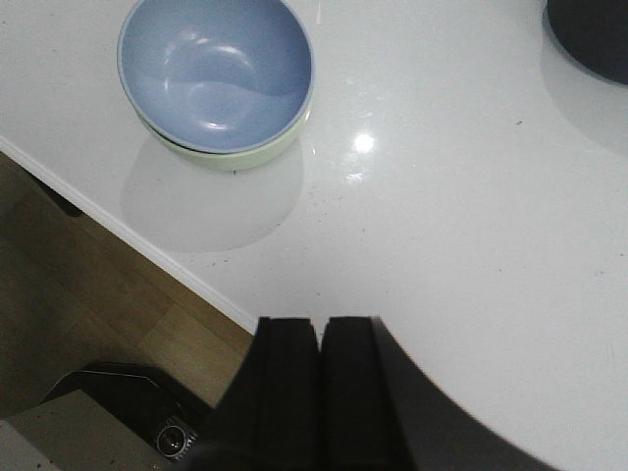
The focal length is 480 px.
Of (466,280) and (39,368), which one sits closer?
(466,280)

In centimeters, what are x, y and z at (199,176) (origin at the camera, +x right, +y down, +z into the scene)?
(-8.9, -3.8, 38.7)

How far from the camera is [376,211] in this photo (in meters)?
0.38

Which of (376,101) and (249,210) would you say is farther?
(376,101)

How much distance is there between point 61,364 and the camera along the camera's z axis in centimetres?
107.9

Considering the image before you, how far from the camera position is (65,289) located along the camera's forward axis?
114.5cm

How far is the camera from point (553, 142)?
404 millimetres

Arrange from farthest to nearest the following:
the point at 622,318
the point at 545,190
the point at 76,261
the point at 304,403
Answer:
the point at 76,261 > the point at 545,190 > the point at 622,318 > the point at 304,403

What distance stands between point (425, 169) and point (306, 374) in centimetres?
32.4

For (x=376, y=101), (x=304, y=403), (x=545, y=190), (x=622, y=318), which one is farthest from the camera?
(x=376, y=101)

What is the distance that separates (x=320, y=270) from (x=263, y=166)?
0.324 ft

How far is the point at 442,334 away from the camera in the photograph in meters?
0.34

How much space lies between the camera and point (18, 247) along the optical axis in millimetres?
1184

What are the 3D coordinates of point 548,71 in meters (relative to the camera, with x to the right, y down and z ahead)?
(0.211, -0.136, 0.434)

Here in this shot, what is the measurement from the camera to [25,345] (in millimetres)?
1094

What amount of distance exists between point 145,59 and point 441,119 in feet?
0.79

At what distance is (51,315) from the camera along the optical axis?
112.2 cm

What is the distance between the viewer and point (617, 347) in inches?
13.37

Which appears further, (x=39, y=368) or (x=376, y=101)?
(x=39, y=368)

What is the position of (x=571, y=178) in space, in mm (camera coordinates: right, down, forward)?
(209, -37, 391)

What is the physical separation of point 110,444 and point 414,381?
2.679ft

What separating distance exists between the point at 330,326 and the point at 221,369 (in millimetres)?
1033

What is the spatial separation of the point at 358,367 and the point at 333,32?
40.8cm
